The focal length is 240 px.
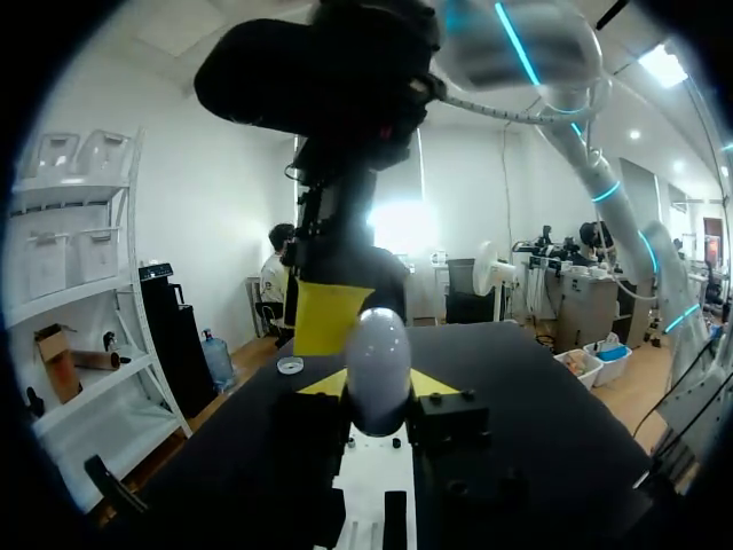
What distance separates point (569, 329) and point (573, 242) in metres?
0.74

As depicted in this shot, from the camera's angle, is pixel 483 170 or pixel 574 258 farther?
pixel 483 170

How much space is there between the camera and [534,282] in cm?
206.2

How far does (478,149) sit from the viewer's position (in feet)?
8.08

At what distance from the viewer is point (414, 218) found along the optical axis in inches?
105.47

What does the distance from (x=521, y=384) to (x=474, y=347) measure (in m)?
0.19

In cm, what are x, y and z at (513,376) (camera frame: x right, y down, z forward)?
(26.7, 18.9, 39.2)

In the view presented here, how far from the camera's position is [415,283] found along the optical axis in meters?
2.72

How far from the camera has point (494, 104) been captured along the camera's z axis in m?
1.86

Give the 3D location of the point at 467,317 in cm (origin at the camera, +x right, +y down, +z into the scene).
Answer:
(68.7, 28.6, 173.1)

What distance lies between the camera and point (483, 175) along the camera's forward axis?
2.52 metres

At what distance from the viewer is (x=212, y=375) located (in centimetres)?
136.5

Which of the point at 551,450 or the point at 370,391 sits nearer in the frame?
the point at 370,391

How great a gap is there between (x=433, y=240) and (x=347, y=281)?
2725 mm

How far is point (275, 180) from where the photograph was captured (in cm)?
273.8

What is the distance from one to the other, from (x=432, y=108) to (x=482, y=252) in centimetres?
194.4

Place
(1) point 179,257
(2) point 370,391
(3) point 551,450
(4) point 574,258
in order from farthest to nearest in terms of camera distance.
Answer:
(4) point 574,258 → (1) point 179,257 → (3) point 551,450 → (2) point 370,391

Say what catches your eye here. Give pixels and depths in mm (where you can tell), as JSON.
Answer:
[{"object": "dark desk", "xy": [538, 389], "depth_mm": 331}, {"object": "earbud case", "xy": [379, 348]}, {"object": "white board", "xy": [372, 499]}, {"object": "small clear round lid", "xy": [290, 364]}]
